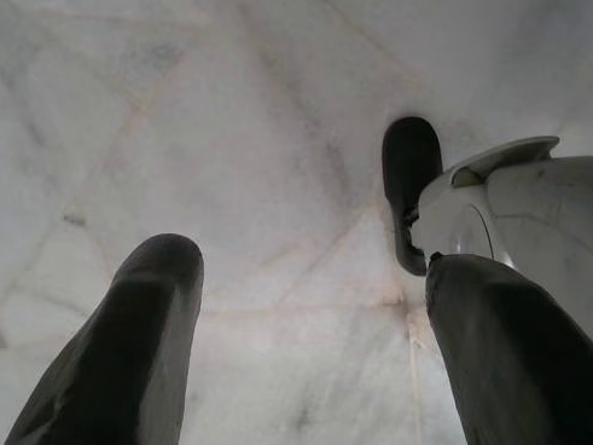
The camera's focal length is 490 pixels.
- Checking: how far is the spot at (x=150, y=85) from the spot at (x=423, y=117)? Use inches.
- About 13.7 inches.
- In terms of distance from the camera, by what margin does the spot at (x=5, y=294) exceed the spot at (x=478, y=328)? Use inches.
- My estimate is 24.1 inches.
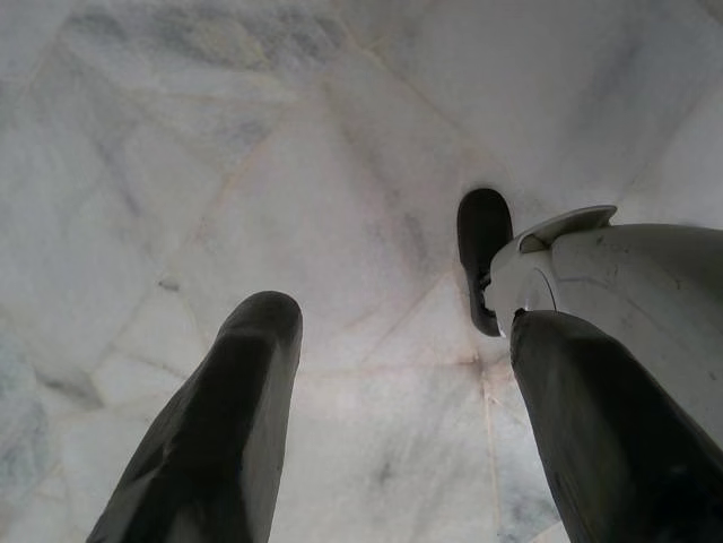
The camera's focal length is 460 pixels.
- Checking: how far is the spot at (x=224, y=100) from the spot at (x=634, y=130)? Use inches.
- About 21.2 inches.
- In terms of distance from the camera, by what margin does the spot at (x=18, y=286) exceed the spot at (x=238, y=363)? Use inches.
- My estimate is 24.8 inches.
